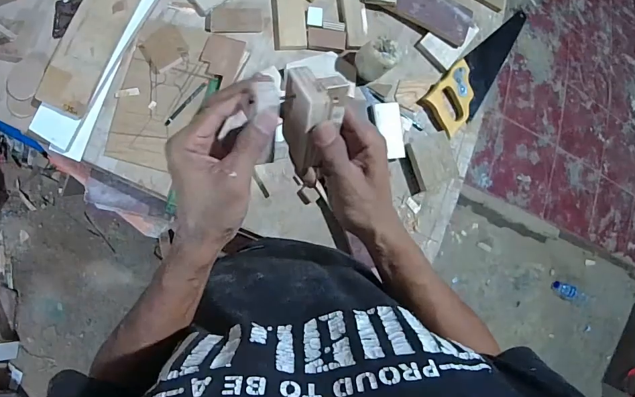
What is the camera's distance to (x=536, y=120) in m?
1.531

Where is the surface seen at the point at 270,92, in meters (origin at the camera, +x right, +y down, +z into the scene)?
(-0.035, -0.081, 0.307)

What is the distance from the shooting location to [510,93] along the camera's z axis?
1.506m

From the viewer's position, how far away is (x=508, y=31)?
835 mm

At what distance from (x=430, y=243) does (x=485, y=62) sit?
40.0cm

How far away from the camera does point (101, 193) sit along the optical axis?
2.437 feet

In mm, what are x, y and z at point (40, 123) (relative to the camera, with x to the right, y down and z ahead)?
(-517, -140, 643)

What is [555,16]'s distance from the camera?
154.9cm

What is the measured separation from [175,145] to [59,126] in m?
0.506

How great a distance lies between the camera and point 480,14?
0.810m

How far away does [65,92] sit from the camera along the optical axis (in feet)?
2.095

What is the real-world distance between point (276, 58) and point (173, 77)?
19.7 centimetres

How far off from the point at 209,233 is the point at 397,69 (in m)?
0.591

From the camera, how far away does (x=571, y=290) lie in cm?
165.9

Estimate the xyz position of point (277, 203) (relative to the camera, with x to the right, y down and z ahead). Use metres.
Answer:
(-0.071, 0.009, 0.736)

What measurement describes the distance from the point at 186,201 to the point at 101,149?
1.595 ft

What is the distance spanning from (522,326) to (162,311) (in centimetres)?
179.5

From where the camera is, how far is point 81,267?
1.354 meters
